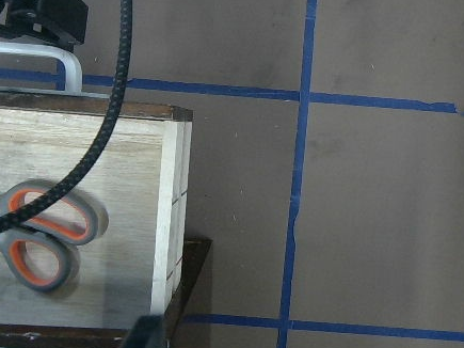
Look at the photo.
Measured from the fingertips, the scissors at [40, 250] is 30 cm away.
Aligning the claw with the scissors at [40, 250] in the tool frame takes 20 cm to the left and 5 cm down.
